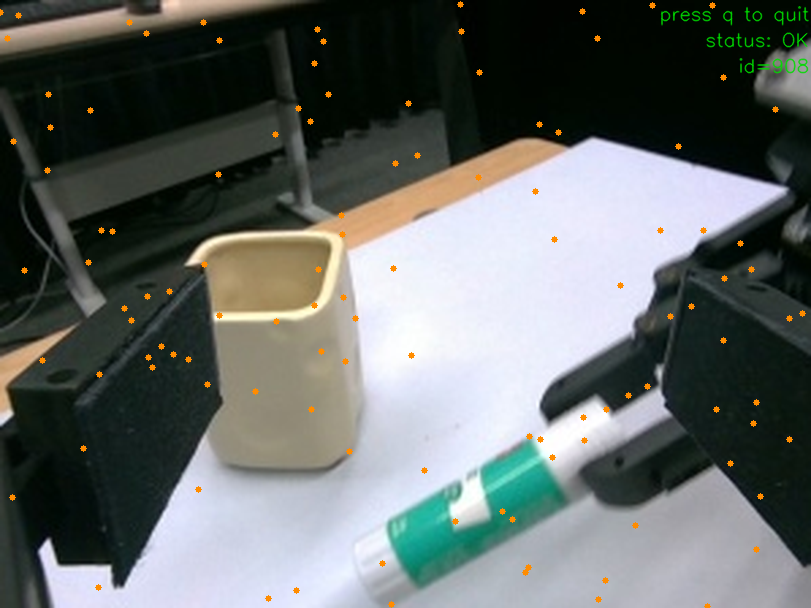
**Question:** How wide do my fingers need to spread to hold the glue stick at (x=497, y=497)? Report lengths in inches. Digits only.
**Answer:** 0.9

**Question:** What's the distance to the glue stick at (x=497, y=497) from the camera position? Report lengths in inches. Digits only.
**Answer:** 7.1

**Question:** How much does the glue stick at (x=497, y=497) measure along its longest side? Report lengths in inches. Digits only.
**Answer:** 3.6

